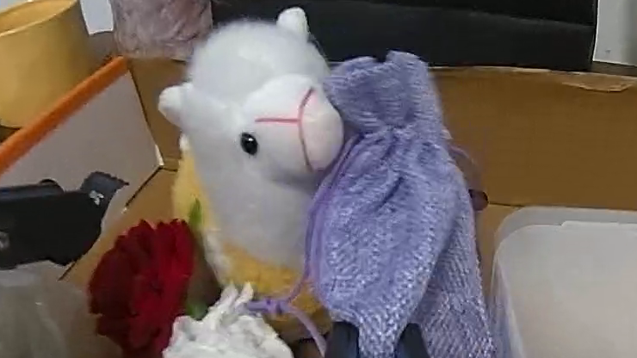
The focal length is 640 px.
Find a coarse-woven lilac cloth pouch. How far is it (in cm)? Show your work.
Pixel: (389, 240)
Endpoints: (309, 276), (483, 294)
Span in the image = sqrt((483 - 309)**2 + (294 - 276)**2) = 175 px
Physical span ~ 4.2 cm
Depth = focal length * physical span / span in the image = 640 * 4.2 / 175 = 15.4 cm
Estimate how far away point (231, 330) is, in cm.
19.8
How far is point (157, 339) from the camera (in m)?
0.207
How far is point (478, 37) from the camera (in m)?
0.371
